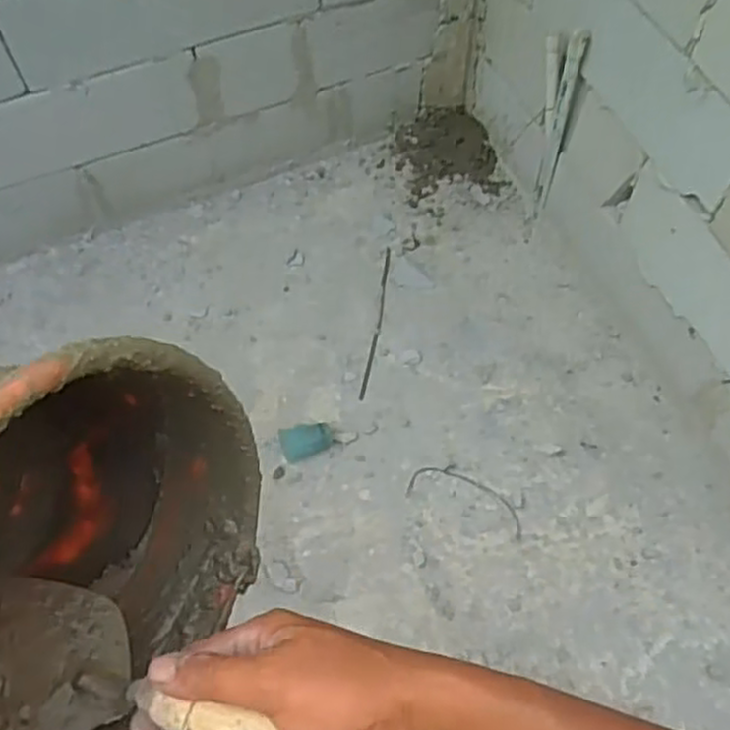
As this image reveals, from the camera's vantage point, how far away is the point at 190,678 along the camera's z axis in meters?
0.373

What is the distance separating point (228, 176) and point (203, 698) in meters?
1.527

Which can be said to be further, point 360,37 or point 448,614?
point 360,37

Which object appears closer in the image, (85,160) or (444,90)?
(85,160)

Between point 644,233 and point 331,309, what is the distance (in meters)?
0.652

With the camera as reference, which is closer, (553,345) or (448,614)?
(448,614)

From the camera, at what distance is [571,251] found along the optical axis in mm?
1633

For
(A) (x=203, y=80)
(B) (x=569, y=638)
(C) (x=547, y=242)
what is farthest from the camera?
(C) (x=547, y=242)

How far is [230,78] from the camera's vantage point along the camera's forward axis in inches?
60.14

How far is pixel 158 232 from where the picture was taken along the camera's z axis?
1760 mm

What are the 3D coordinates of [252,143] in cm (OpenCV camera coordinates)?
(-25.1, -49.4, 169.7)

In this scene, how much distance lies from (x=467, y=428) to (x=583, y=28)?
0.763 meters

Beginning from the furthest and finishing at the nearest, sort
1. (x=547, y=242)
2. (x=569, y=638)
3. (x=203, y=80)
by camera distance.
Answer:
(x=547, y=242)
(x=203, y=80)
(x=569, y=638)

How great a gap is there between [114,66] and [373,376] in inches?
30.52

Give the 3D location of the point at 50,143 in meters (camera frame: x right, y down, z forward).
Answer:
(-0.624, -0.440, 1.513)

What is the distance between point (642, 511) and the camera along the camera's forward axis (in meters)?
1.461

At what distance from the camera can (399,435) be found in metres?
1.548

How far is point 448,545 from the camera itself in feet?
4.748

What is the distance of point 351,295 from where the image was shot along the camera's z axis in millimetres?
1669

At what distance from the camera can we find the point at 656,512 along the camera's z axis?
1458mm

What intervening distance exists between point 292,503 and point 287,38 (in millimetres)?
912

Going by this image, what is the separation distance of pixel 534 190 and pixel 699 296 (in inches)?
19.68

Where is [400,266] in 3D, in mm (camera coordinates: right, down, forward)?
(80, -220, 1698)
